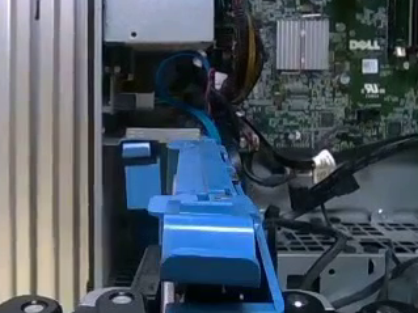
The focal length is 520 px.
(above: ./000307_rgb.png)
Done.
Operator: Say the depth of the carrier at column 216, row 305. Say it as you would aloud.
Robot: eleven centimetres
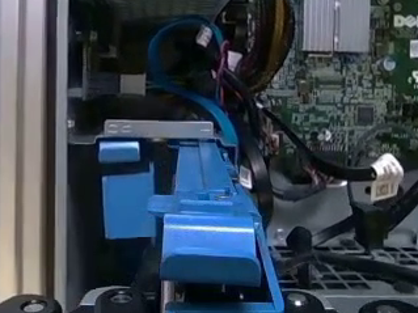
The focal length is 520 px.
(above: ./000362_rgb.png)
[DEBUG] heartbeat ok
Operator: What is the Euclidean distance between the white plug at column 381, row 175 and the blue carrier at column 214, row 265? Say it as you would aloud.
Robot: fourteen centimetres
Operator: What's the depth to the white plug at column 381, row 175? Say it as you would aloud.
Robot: twenty-three centimetres
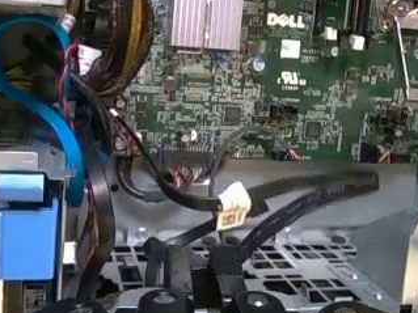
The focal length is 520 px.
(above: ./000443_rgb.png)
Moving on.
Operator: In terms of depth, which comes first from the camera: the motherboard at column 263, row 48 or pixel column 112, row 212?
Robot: pixel column 112, row 212
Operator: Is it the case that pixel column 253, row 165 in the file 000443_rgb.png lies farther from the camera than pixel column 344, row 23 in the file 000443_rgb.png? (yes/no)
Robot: yes
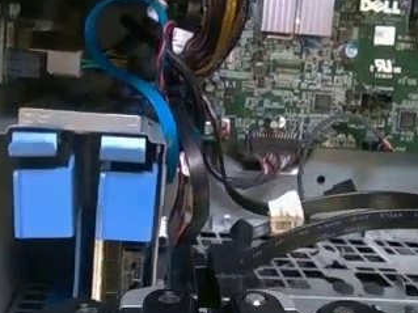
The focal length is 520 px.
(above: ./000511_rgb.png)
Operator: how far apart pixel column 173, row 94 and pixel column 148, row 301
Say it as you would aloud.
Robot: fifteen centimetres
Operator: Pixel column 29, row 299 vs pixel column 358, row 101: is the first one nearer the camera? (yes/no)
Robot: yes
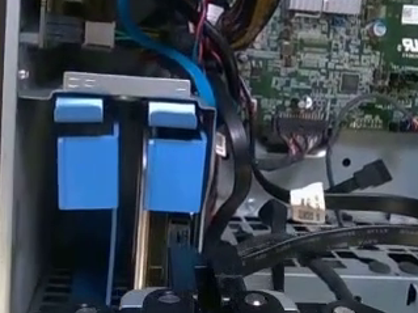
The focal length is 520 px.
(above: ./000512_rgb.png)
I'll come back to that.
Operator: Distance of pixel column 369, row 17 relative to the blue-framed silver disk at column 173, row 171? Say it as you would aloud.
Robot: nineteen centimetres
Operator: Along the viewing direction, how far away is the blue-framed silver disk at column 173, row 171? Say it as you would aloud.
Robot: eighteen centimetres
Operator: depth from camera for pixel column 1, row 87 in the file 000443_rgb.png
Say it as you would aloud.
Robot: twenty-three centimetres
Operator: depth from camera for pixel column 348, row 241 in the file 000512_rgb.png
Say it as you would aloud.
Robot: twenty centimetres
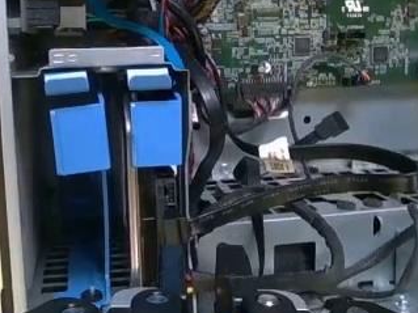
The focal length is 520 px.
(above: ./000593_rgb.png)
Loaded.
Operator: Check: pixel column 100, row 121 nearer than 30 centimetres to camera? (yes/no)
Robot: yes
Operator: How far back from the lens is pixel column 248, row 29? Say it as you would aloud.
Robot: thirty-four centimetres
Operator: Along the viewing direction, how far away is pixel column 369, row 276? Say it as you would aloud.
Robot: thirty centimetres
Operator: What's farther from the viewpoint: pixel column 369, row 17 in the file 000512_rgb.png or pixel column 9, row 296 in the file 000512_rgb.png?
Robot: pixel column 369, row 17 in the file 000512_rgb.png
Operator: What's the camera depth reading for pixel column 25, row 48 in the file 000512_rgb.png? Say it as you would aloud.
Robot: seventeen centimetres
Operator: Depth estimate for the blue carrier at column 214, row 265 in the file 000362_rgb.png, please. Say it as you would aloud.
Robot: eleven centimetres
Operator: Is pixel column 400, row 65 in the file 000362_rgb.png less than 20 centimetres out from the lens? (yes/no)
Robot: no
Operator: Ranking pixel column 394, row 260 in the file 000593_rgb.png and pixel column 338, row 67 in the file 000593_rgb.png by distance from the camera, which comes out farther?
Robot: pixel column 338, row 67 in the file 000593_rgb.png
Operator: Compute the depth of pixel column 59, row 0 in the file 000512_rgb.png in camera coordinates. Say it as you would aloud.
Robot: twenty centimetres
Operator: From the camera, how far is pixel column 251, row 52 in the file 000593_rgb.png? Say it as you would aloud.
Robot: thirty-five centimetres
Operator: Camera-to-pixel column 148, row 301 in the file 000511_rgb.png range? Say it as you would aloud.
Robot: twelve centimetres
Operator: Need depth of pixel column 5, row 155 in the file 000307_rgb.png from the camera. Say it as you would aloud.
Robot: forty-five centimetres
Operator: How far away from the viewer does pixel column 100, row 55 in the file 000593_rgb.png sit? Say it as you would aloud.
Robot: nineteen centimetres
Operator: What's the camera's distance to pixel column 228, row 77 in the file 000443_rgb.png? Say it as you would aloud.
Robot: thirty-three centimetres
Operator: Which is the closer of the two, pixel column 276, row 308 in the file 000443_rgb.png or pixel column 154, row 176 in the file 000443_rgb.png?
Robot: pixel column 276, row 308 in the file 000443_rgb.png
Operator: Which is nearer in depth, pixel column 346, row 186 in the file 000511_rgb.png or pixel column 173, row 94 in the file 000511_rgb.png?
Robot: pixel column 173, row 94 in the file 000511_rgb.png
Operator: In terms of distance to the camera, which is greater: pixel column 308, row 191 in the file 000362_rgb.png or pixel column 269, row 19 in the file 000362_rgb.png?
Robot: pixel column 308, row 191 in the file 000362_rgb.png
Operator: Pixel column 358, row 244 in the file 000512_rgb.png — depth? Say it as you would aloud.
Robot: twenty centimetres
